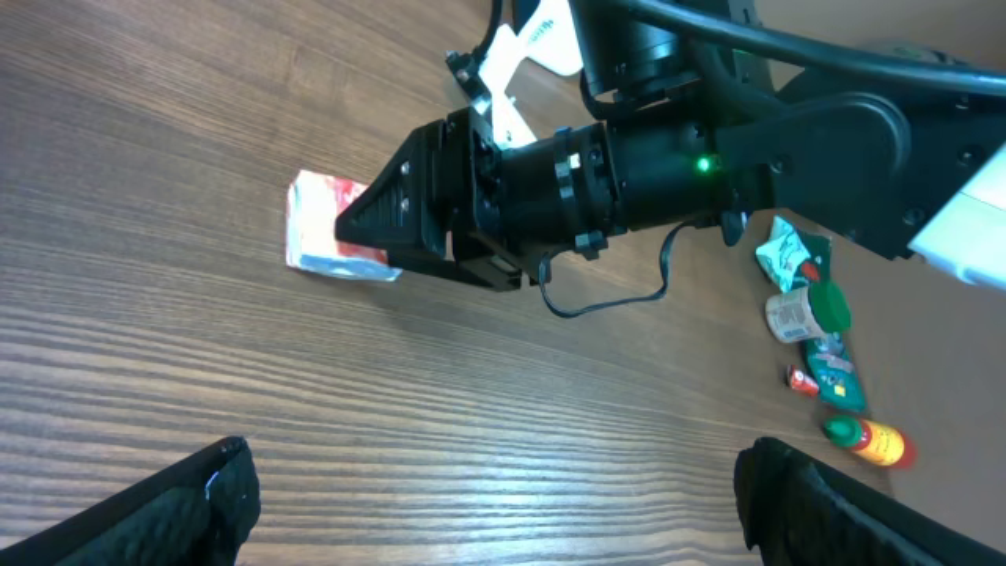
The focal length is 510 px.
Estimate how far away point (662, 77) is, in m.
0.21
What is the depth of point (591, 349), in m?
0.45
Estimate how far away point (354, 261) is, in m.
0.30
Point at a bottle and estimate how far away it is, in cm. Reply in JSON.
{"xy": [808, 313], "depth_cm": 65.3}
